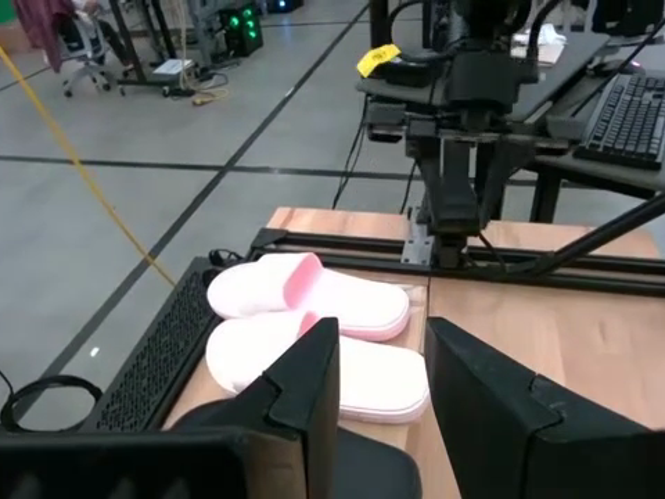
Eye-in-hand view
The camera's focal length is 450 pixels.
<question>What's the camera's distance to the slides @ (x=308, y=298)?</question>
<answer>roughly 0.54 meters</answer>
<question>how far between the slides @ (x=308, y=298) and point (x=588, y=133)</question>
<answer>roughly 0.84 meters</answer>
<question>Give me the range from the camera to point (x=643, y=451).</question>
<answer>roughly 0.04 meters</answer>
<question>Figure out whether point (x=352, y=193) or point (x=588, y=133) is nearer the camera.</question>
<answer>point (x=588, y=133)</answer>
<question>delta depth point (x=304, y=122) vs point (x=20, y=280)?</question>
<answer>roughly 1.03 meters</answer>
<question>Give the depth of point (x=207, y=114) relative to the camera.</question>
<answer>roughly 3.54 meters</answer>
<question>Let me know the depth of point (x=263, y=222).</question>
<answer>roughly 2.38 meters</answer>
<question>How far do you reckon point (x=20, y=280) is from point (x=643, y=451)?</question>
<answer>roughly 2.71 meters</answer>
